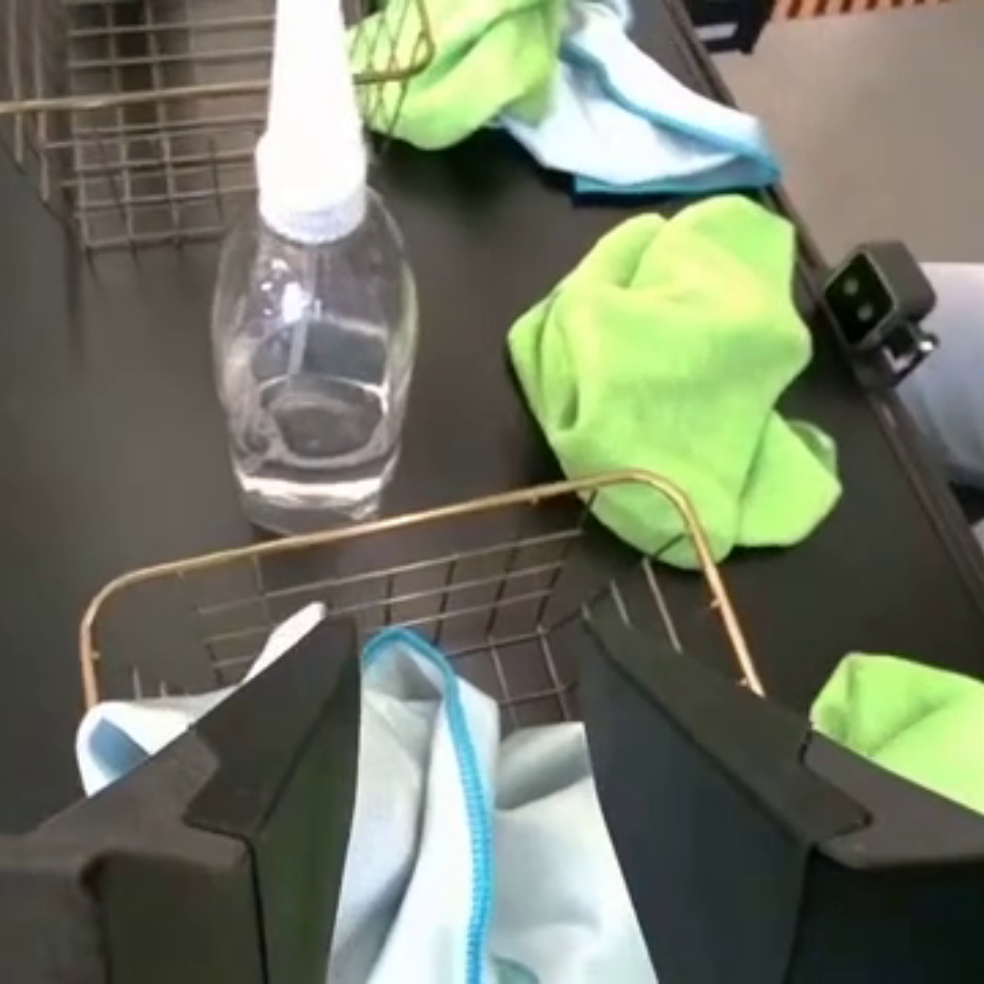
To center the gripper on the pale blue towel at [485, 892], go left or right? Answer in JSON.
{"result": "right"}
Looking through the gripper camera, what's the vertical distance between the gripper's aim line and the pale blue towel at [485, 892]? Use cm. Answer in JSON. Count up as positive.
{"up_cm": -15.8}
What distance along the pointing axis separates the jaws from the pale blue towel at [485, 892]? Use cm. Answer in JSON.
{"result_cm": 12.6}
